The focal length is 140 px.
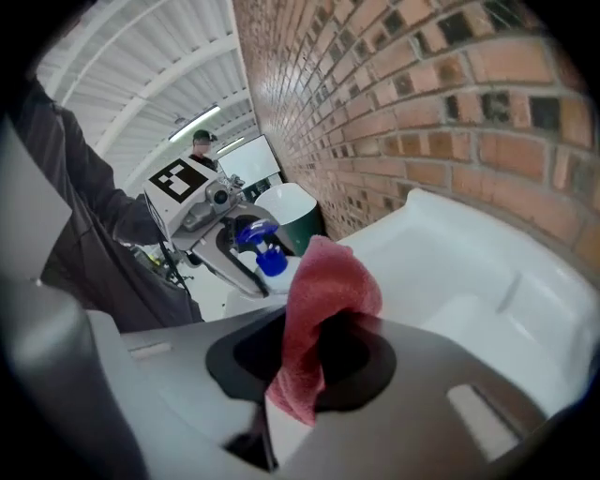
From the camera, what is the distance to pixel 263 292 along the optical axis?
0.137 metres

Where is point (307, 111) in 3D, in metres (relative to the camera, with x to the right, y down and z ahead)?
(0.028, -0.651, 0.593)

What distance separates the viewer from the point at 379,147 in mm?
333

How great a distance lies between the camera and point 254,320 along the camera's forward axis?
0.249 feet

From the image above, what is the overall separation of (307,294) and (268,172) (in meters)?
3.668

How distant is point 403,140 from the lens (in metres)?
0.246

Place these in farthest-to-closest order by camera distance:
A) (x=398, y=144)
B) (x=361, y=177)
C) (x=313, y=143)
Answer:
(x=313, y=143)
(x=361, y=177)
(x=398, y=144)

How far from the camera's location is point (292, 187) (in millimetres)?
2057

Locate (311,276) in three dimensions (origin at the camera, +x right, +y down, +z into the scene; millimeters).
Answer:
(6, 24, 82)

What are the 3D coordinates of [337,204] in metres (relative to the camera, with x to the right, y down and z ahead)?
(0.242, -0.214, 0.935)

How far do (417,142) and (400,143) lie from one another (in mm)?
50

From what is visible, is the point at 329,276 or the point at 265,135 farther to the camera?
the point at 265,135

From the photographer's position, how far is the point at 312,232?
1458mm

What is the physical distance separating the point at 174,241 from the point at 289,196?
6.303 feet

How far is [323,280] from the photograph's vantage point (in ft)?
0.251

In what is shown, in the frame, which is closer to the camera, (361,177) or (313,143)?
(361,177)

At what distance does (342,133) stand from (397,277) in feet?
1.704

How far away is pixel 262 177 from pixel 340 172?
3.144 m

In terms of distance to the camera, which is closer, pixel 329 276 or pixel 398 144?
pixel 329 276

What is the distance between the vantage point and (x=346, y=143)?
0.472 metres

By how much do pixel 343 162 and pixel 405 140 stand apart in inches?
13.76

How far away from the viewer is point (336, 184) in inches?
30.44

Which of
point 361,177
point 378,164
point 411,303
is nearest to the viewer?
point 411,303
